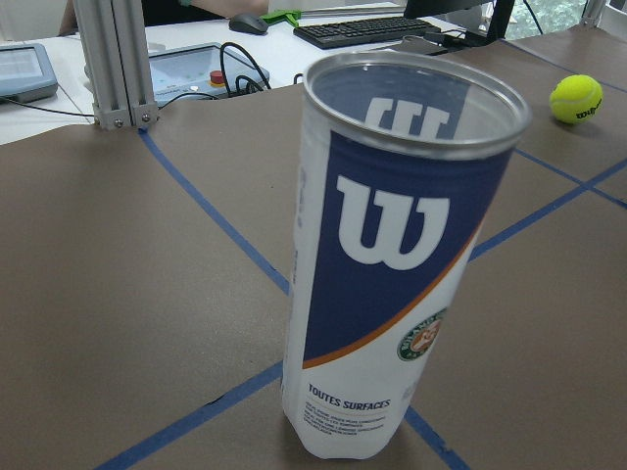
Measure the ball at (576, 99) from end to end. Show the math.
True span: about 6.4 cm
Endpoints: (556, 86), (595, 112)
Apparent span = sqrt((595 - 556)^2 + (112 - 86)^2) = 47 px
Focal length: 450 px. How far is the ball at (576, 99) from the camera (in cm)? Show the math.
Depth = focal length * true span / apparent span = 450 * 6.4 / 47 = 61.3 cm
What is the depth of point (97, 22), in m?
0.463
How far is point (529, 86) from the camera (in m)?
0.784
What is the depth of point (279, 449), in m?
0.268
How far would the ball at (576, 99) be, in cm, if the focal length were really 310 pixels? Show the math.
Depth = focal length * true span / apparent span = 310 * 6.4 / 47 = 42.2 cm
